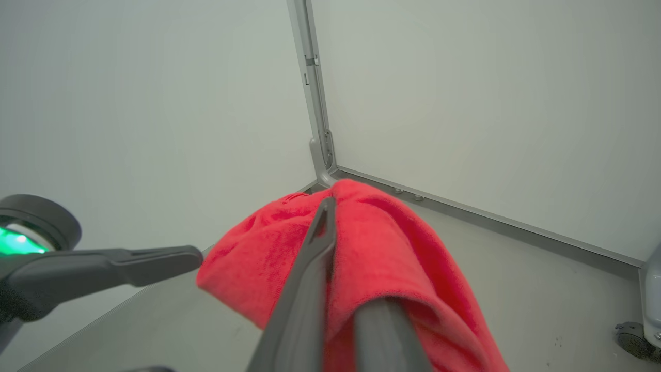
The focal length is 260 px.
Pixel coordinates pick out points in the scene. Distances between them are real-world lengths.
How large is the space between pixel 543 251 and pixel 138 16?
1.14 metres

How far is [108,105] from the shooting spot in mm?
519

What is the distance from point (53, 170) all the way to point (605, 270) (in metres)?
1.28

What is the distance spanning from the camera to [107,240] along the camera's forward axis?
589mm

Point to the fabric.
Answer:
(392, 247)

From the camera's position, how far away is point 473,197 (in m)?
0.74

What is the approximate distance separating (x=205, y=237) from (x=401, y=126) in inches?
27.28

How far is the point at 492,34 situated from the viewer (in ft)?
1.76

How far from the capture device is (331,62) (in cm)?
86.1

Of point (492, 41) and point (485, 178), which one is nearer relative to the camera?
point (492, 41)

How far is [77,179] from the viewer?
519 millimetres

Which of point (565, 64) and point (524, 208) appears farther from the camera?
point (524, 208)

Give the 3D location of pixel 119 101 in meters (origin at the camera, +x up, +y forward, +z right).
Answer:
(0.179, 0.529, -0.452)

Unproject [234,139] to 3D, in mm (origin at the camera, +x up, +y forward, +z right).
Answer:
(131, 732, -277)

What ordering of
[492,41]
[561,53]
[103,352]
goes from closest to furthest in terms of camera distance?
[561,53]
[492,41]
[103,352]

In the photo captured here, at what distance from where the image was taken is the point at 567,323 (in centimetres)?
52.6

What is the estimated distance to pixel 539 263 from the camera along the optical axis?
25.87 inches

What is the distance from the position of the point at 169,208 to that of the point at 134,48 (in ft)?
1.26
